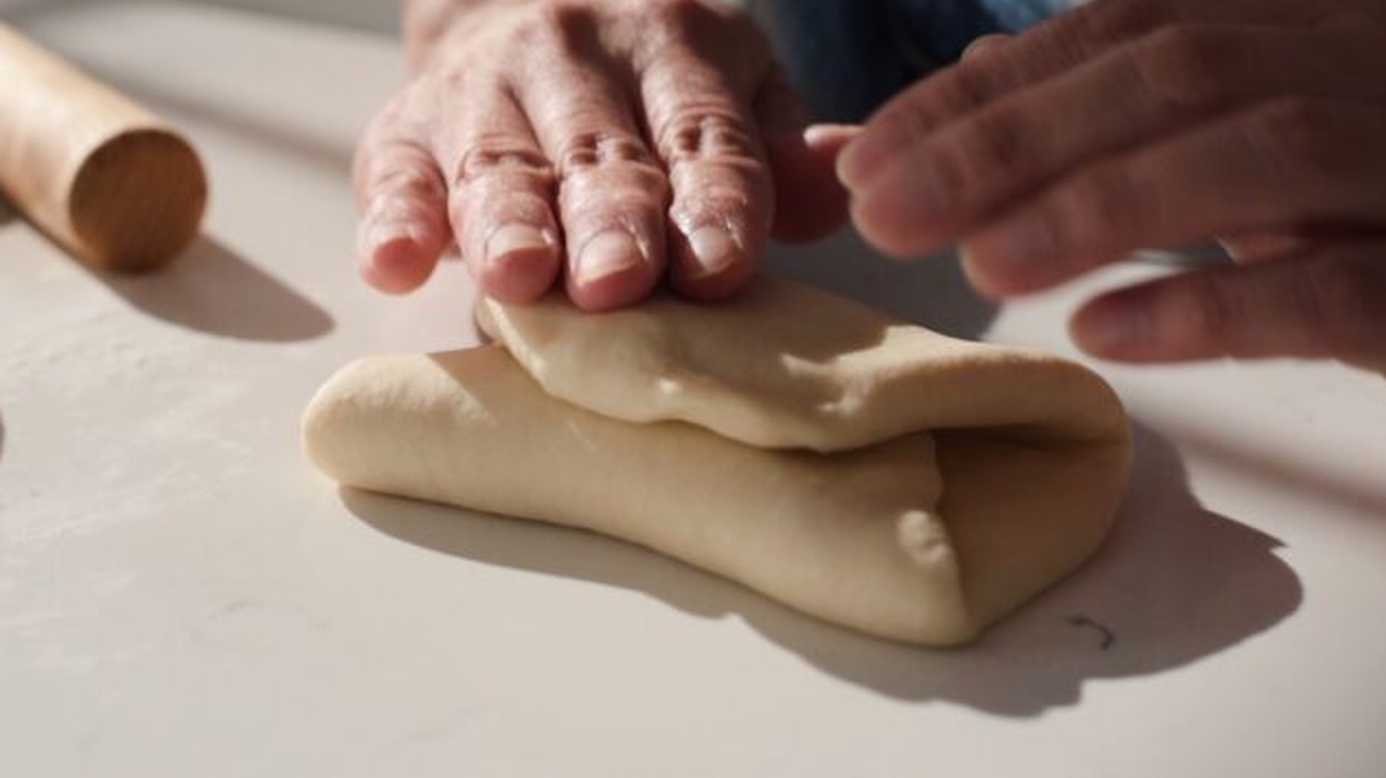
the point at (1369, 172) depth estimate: 49.4 centimeters
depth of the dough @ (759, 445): 51.8 centimeters
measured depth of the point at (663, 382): 51.8 centimeters
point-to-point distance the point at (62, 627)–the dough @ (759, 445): 13.9 centimeters
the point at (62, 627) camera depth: 50.3 centimeters
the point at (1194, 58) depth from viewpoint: 49.7 centimeters
